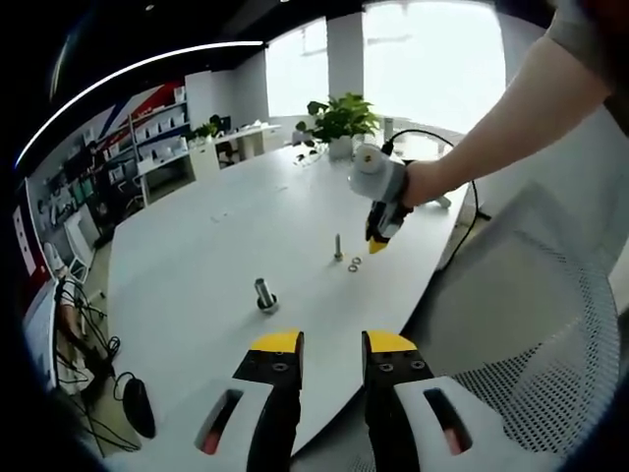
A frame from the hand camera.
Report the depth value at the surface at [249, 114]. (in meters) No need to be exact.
4.2
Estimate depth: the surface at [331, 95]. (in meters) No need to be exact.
2.5
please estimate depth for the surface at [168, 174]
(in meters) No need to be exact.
3.6
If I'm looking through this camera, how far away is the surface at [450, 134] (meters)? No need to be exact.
1.9
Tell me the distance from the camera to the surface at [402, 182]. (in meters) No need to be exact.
0.3
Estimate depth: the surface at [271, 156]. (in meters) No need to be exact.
1.2
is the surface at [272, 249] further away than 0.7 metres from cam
no
